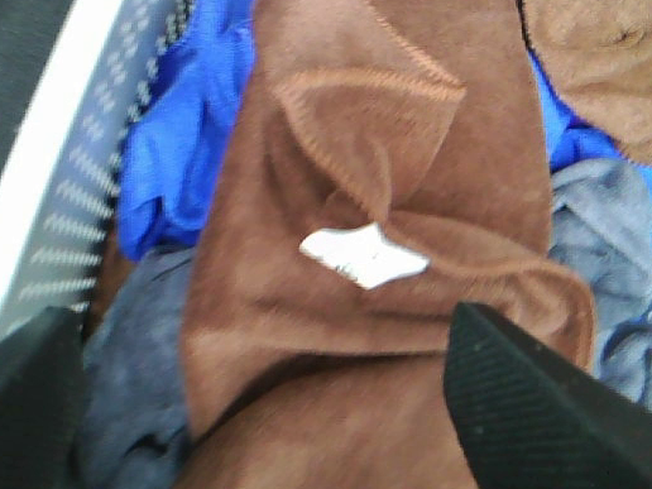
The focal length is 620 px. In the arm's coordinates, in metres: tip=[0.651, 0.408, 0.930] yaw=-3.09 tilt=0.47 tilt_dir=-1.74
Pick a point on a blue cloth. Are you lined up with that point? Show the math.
Blue cloth: pixel (185, 125)
Spot straight below the gripper: (223, 302)
Error right in the picture ≈ -0.015 m
Error up in the picture ≈ 0.069 m
Picture right, in the arm's axes = (cos(yaw), sin(yaw)) = (cos(-3.09), sin(-3.09)) = (-0.999, -0.052)
Picture up, in the arm's axes = (-sin(yaw), cos(yaw)) = (0.052, -0.999)
Move = error right × picture right + error up × picture up = -0.015 × (-0.999, -0.052) + 0.069 × (0.052, -0.999) = (0.019, -0.068) m
Target = tip + move = (0.651, 0.408) + (0.019, -0.068) = (0.670, 0.340) m
Length of the move = √(0.019² + (-0.068)²) = 0.071 m
Lined up (within 0.02 m)? 0.071 ≥ 0.02, so no
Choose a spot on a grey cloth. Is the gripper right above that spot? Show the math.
Grey cloth: pixel (132, 391)
Spot straight below the gripper: (223, 302)
Error right in the picture ≈ -0.033 m
Error up in the picture ≈ -0.039 m
Picture right, in the arm's axes = (cos(yaw), sin(yaw)) = (cos(-3.09), sin(-3.09)) = (-0.999, -0.052)
Picture up, in the arm's axes = (-sin(yaw), cos(yaw)) = (0.052, -0.999)
Move = error right × picture right + error up × picture up = -0.033 × (-0.999, -0.052) + (-0.039) × (0.052, -0.999) = (0.031, 0.041) m
Target = tip + move = (0.651, 0.408) + (0.031, 0.041) = (0.682, 0.449) m
Length of the move = √(0.031² + 0.041²) = 0.051 m
Lined up (within 0.02 m)? 0.051 ≥ 0.02, so no
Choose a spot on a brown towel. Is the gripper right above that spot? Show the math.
Brown towel: pixel (367, 228)
Spot straight below the gripper: (223, 302)
Error right in the picture ≈ 0.037 m
Error up in the picture ≈ 0.026 m
Picture right, in the arm's axes = (cos(yaw), sin(yaw)) = (cos(-3.09), sin(-3.09)) = (-0.999, -0.052)
Picture up, in the arm's axes = (-sin(yaw), cos(yaw)) = (0.052, -0.999)
Move = error right × picture right + error up × picture up = 0.037 × (-0.999, -0.052) + 0.026 × (0.052, -0.999) = (-0.036, -0.028) m
Target = tip + move = (0.651, 0.408) + (-0.036, -0.028) = (0.615, 0.380) m
Length of the move = √((-0.036)² + (-0.028)²) = 0.046 m
Lined up (within 0.02 m)? 0.046 ≥ 0.02, so no
